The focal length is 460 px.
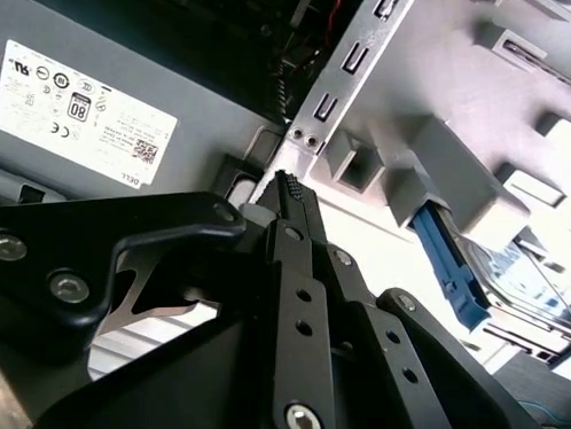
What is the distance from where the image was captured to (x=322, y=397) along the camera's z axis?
2.71 inches

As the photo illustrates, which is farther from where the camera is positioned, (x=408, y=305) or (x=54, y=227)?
(x=408, y=305)

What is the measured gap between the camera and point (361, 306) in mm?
102

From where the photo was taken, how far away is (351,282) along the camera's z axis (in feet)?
0.38

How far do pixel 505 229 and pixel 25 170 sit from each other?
0.25m

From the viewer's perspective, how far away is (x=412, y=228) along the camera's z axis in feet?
1.20

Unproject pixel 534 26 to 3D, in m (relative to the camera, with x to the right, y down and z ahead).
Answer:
(0.172, -0.129, 0.328)

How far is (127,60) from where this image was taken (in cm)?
19.0

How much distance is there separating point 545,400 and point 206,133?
1.96 meters

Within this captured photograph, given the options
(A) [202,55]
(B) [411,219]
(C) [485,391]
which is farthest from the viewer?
(B) [411,219]

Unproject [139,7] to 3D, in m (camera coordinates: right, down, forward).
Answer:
(-0.085, -0.121, 0.262)

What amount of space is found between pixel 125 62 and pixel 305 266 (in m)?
0.13

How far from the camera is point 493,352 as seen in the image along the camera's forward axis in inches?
19.60

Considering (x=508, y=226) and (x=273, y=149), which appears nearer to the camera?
(x=273, y=149)

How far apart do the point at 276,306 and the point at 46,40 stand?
16.6 centimetres

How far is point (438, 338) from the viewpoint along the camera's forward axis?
107 mm

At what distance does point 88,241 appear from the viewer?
0.08 meters

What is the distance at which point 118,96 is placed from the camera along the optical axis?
7.77 inches

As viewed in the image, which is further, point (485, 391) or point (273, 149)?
point (273, 149)

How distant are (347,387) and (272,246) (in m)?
0.04

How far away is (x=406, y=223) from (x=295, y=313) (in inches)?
11.43

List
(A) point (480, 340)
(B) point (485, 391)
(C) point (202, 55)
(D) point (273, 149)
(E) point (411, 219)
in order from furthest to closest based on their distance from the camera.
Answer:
(A) point (480, 340)
(E) point (411, 219)
(C) point (202, 55)
(D) point (273, 149)
(B) point (485, 391)

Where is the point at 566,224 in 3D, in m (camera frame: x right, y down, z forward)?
(0.249, 0.009, 0.417)
